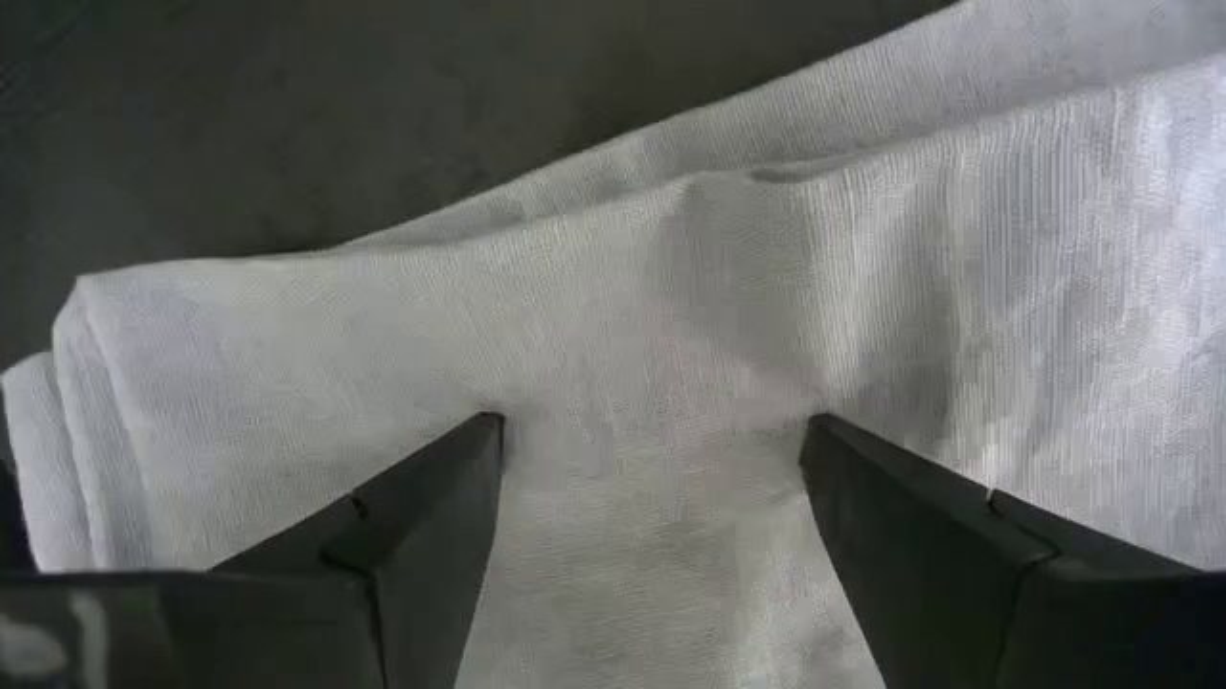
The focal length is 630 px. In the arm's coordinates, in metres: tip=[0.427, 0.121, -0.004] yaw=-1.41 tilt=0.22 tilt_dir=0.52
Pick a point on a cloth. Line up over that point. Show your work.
Cloth: pixel (650, 362)
Spot straight below the gripper: (667, 445)
Error right in the image: about -0.004 m
Error up in the image: about 0.015 m
Image right, in the arm's axes = (cos(yaw), sin(yaw)) = (cos(-1.41), sin(-1.41)) = (0.160, -0.987)
Image up, in the arm's axes = (-sin(yaw), cos(yaw)) = (0.987, 0.160)
Move = error right * image right + error up * image up = -0.004 * (0.160, -0.987) + 0.015 * (0.987, 0.160) = (0.014, 0.006) m
Goal = tip + move = (0.427, 0.121) + (0.014, 0.006) = (0.441, 0.127) m
Length of the move = sqrt(0.014^2 + 0.006^2) = 0.015 m
Already lined up (within 0.02 m)? 0.015 < 0.02, so yes
